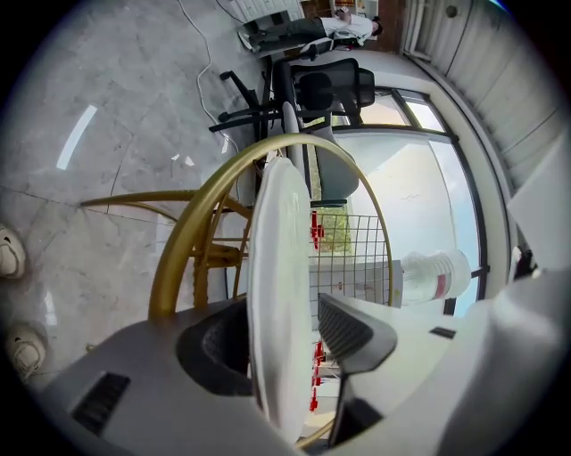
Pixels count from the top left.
> Is it the case that the point at (326, 167) is closer to the camera than the point at (314, 126)? (yes/no)
No
> How far from the camera would you say the point at (176, 129) is, in mm?
About 479 mm
> What's nearer the camera in this picture, the point at (333, 137) or the point at (390, 131)?
The point at (333, 137)
> Check if the point at (361, 140) is closer to camera than the point at (406, 203). (yes/no)
No
> How far is the point at (333, 137) located from the point at (176, 129), in mm?
About 893 mm
